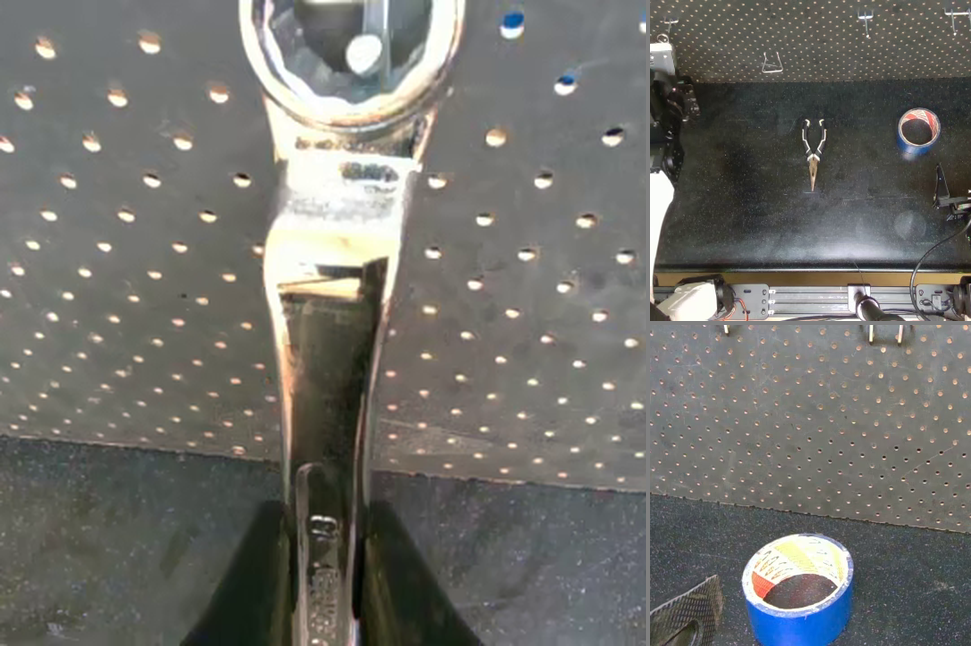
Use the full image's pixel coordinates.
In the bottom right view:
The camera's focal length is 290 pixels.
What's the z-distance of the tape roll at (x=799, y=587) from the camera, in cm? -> Maybe 29cm.
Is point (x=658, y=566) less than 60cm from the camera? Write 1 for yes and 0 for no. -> 1
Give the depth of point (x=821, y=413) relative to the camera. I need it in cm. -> Looks like 34cm.
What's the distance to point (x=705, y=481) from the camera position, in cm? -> Estimated at 42cm.
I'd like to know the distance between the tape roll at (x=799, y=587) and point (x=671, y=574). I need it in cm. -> 13cm or so.
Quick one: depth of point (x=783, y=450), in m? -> Roughly 0.37m.
